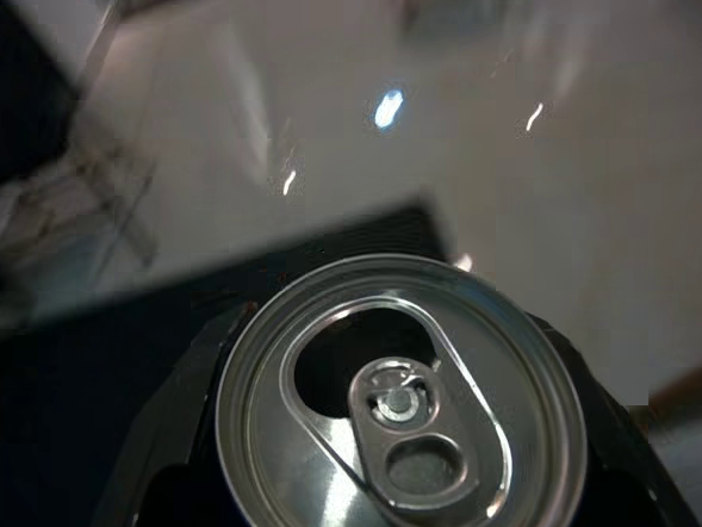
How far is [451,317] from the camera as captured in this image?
7.8 centimetres

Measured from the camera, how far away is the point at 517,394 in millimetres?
69

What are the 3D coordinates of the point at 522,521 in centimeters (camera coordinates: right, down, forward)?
(2.2, 3.3, 6.0)

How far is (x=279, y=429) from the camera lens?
68 mm

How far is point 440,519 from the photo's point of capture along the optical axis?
0.060 m

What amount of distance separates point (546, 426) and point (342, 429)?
2.8 centimetres

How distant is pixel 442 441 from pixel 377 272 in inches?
1.17

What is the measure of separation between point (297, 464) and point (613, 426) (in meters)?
0.044

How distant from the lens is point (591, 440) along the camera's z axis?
64 millimetres

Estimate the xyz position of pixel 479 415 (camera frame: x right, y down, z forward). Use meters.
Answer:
(0.019, 0.022, 0.068)

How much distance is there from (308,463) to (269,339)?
0.020 metres

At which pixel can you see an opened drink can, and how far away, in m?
(397,397), 0.071 m

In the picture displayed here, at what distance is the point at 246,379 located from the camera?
0.071m

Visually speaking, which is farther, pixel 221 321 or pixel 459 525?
pixel 221 321

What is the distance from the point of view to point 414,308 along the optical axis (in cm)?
7.8

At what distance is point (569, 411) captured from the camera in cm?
6.5
